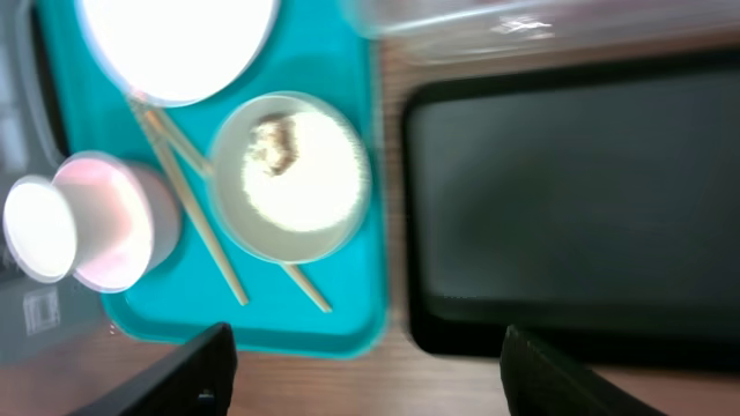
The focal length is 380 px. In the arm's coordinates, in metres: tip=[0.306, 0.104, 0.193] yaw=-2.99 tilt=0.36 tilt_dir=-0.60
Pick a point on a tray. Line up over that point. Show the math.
Tray: pixel (574, 195)
Going straight down, the gripper lands at: (438, 207)
Error right in the image ~ 0.091 m
Error up in the image ~ 0.013 m
Image right, in the arm's axes = (cos(yaw), sin(yaw)) = (cos(-2.99), sin(-2.99)) = (-0.989, -0.151)
Image up, in the arm's axes = (-sin(yaw), cos(yaw)) = (0.151, -0.989)
Move = error right * image right + error up * image up = 0.091 * (-0.989, -0.151) + 0.013 * (0.151, -0.989) = (-0.088, -0.027) m
New position = tip + move = (0.306, 0.104) + (-0.088, -0.027) = (0.218, 0.077) m
Distance to move = sqrt((-0.088)**2 + (-0.027)**2) = 0.092 m
Lined up to begin with (within 0.02 m)? 0.092 >= 0.02, so no
